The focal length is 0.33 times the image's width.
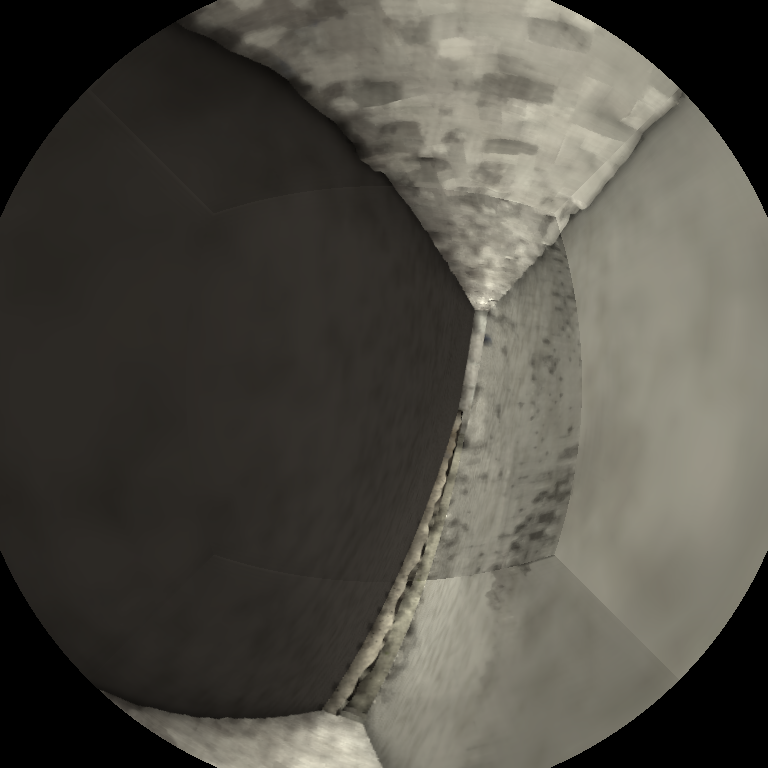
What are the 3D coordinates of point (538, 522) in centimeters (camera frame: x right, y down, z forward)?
(7.1, 6.4, 8.8)

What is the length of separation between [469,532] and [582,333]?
284 millimetres

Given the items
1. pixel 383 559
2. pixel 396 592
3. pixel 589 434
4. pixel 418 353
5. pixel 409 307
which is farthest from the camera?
pixel 396 592

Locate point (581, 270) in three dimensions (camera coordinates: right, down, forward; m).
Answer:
(0.094, -0.054, 0.086)

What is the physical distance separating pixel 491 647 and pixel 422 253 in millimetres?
254

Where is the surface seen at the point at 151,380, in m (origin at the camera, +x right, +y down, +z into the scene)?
(-0.043, -0.001, 0.032)

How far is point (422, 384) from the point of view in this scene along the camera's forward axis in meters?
0.272

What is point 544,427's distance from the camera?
12.1 cm

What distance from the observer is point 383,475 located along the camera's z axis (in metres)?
0.195

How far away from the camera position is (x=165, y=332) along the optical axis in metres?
0.034

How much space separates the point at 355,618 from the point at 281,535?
0.290 m

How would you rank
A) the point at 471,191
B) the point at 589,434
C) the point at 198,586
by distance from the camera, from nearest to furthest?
the point at 198,586, the point at 589,434, the point at 471,191

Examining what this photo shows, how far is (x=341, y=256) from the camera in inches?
3.26

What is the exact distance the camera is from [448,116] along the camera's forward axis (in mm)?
45

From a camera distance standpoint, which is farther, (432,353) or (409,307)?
(432,353)

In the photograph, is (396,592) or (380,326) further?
(396,592)

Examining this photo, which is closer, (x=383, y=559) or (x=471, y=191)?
(x=471, y=191)

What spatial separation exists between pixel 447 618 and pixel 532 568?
0.187 m

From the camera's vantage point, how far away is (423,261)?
0.609 feet

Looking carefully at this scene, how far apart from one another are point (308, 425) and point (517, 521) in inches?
5.01

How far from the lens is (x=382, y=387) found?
0.152 m

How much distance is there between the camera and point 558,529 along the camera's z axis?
0.067 m

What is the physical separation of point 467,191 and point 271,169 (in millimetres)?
104
